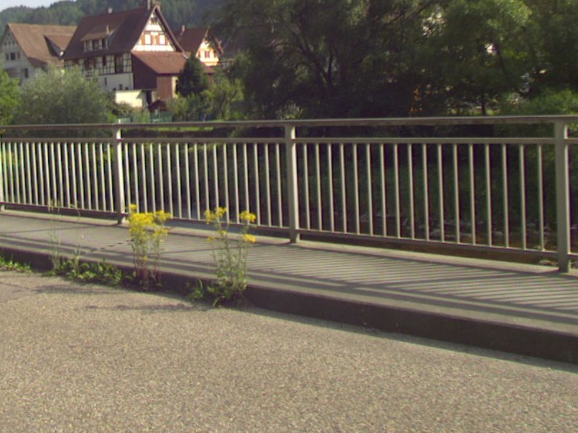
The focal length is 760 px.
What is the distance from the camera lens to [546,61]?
1643 inches

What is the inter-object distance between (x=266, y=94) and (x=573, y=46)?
65.3ft

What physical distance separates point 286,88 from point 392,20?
9048 mm

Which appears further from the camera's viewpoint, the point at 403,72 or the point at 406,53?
the point at 403,72

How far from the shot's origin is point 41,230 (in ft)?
28.5

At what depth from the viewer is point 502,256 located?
6.91 meters

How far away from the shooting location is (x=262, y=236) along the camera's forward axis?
7934 millimetres

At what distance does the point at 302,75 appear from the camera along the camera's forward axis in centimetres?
5691

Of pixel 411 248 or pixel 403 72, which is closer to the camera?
pixel 411 248

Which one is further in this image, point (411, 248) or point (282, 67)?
point (282, 67)

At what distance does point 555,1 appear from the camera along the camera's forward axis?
129 feet

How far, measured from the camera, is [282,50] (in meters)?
53.5

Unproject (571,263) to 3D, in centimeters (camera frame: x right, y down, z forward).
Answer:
(215, 33, 660)

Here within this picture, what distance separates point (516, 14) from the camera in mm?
36641

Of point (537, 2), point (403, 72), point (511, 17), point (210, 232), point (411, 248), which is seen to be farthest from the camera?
point (403, 72)

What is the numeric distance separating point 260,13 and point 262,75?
5.17 m

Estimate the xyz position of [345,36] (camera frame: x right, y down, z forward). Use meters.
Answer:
(3.15, -10.00, 43.99)

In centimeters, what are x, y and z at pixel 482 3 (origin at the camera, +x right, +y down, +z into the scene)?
(885, -970, 3697)

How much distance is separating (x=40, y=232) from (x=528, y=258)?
5.10 m

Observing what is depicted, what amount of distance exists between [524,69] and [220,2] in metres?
21.3

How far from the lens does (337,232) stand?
7.43 m

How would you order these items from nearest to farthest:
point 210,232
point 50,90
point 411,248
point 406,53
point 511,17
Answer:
point 411,248
point 210,232
point 511,17
point 406,53
point 50,90

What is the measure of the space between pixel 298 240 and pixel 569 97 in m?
30.8
